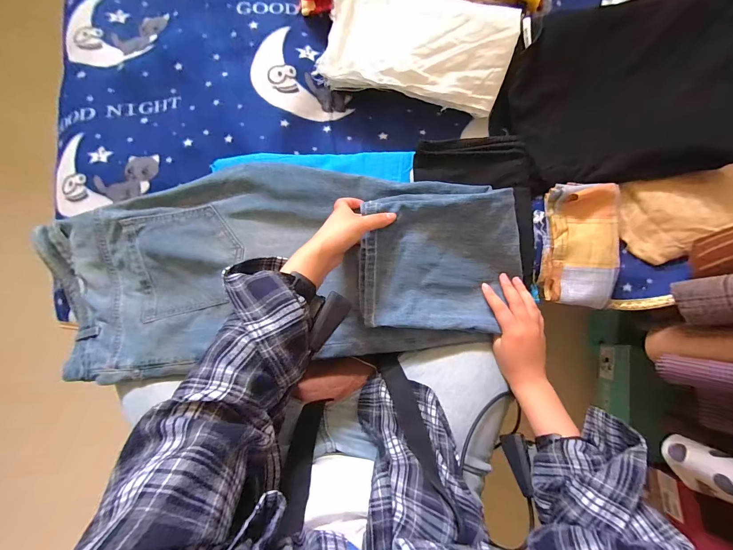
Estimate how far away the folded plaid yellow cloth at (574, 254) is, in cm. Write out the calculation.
Opposite edges: (586, 184), (576, 305)
True span ~ 17.9 cm
Apparent span = sqrt((586 - 576)**2 + (305 - 184)**2) = 121 px
Focal length ~ 320 px
Distance from the camera = focal length * true span / apparent span = 320 * 17.9 / 121 = 47.3 cm
